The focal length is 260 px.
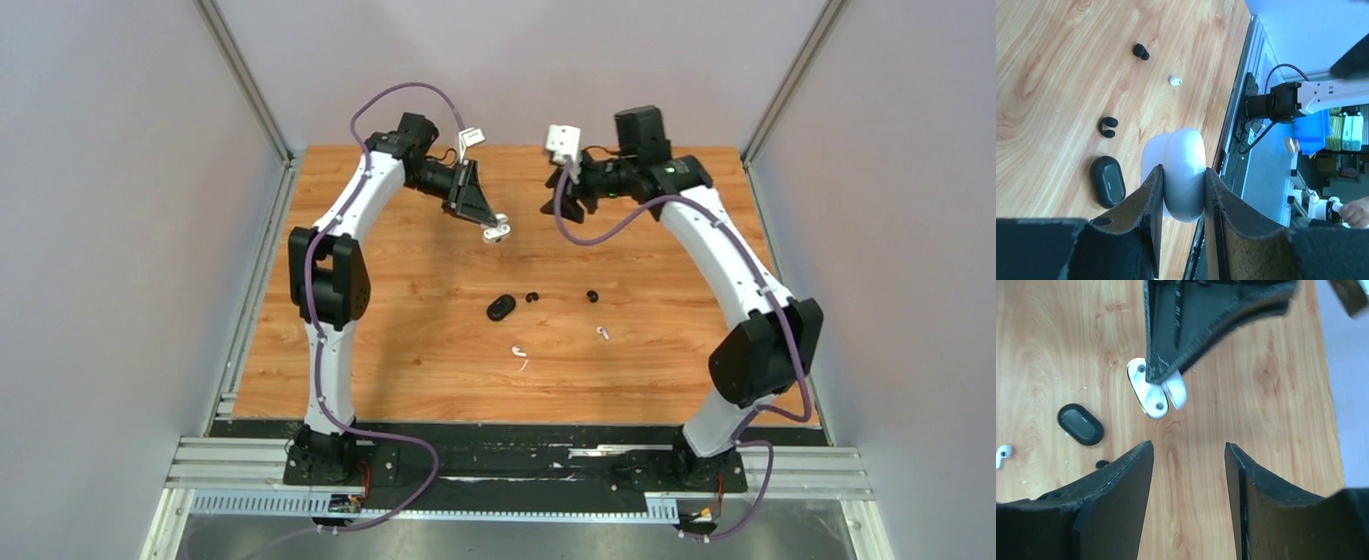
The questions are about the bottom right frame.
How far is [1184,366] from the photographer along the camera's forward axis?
21.6 cm

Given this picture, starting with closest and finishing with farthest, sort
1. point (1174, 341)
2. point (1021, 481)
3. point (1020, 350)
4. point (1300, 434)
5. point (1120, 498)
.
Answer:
point (1120, 498)
point (1174, 341)
point (1021, 481)
point (1020, 350)
point (1300, 434)

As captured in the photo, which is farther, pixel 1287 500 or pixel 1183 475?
pixel 1183 475

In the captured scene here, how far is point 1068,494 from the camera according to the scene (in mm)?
78

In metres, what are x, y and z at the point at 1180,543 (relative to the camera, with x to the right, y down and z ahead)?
(-0.002, 0.185, 0.388)

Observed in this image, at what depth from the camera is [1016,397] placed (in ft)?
1.181

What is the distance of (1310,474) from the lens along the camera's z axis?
46.5 cm

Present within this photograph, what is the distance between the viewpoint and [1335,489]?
47.6 centimetres

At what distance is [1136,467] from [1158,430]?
29.6cm

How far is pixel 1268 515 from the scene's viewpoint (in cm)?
6.1

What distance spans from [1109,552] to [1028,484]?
0.327 m

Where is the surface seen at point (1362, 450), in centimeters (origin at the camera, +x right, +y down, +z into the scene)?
(33.2, 5.5, 44.8)

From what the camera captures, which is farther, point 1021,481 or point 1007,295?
point 1007,295

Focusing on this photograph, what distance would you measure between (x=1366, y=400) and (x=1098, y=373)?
46.1cm

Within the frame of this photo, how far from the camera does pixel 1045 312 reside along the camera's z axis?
0.386 m

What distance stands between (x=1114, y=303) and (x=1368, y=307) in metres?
0.365

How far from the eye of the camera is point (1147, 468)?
5.10 inches

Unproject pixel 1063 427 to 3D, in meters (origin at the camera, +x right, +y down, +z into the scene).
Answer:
(-0.158, 0.010, 0.353)

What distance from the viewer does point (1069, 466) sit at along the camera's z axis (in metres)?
0.364

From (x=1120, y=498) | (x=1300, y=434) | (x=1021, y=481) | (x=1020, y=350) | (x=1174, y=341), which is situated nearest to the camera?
(x=1120, y=498)

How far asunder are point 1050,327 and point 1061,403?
0.371 ft

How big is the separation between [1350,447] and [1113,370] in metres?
0.453

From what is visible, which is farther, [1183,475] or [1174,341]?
[1183,475]
